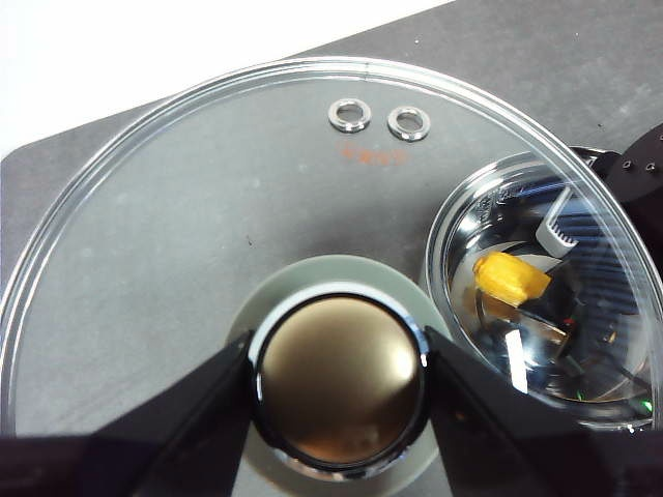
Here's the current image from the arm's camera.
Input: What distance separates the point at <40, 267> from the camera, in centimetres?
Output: It's about 18 centimetres away.
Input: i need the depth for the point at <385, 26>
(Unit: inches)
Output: 29 inches.
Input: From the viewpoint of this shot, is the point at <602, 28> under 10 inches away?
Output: No
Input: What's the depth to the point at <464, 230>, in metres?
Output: Close to 0.44 metres.
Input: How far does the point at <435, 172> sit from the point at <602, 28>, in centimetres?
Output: They're about 34 centimetres apart.
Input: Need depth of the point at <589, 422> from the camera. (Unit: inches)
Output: About 14 inches from the camera.
